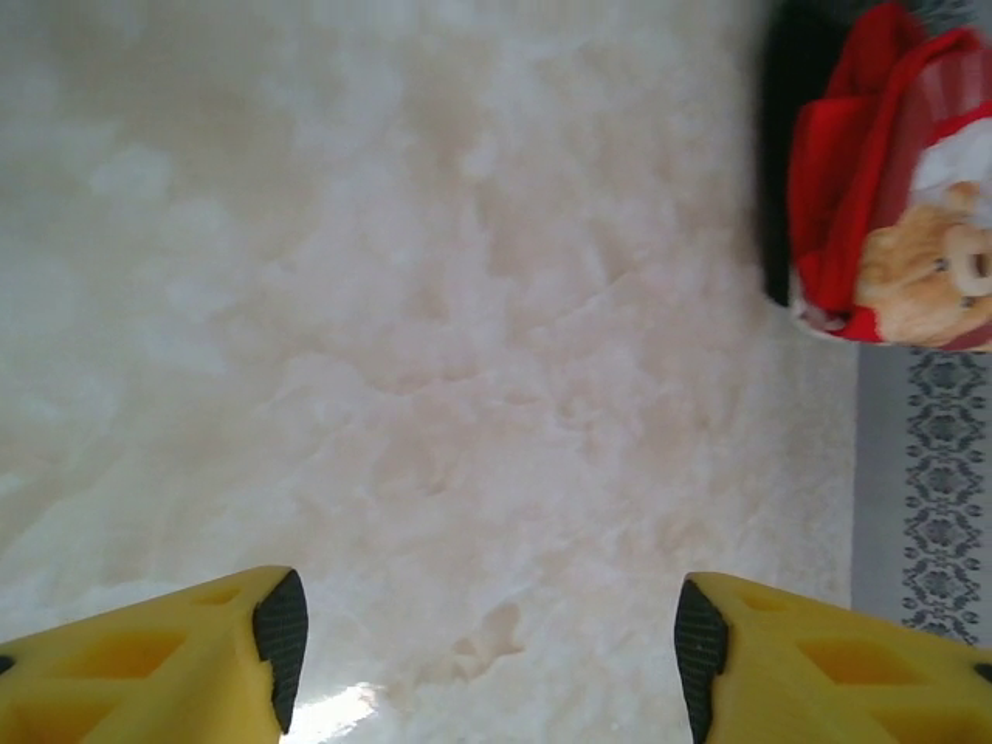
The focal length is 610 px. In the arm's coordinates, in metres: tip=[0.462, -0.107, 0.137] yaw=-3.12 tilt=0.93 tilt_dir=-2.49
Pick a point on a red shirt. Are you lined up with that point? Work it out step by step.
Red shirt: at (837, 172)
Going straight down, the gripper lands at: (191, 505)
Gap right in the picture ≈ 0.387 m
Gap up in the picture ≈ 0.186 m
Picture right, in the arm's axes = (cos(yaw), sin(yaw)) = (cos(-3.12), sin(-3.12)) = (-1.000, -0.022)
Picture up, in the arm's axes = (-sin(yaw), cos(yaw)) = (0.022, -1.000)
Move = gap right · picture right + gap up · picture up = 0.387 · (-1.000, -0.022) + 0.186 · (0.022, -1.000) = (-0.383, -0.195) m
New position = tip + move = (0.462, -0.107) + (-0.383, -0.195) = (0.079, -0.302) m
Length of the move = √((-0.383)² + (-0.195)²) = 0.430 m
Lined up (within 0.02 m)? 0.430 ≥ 0.02, so no
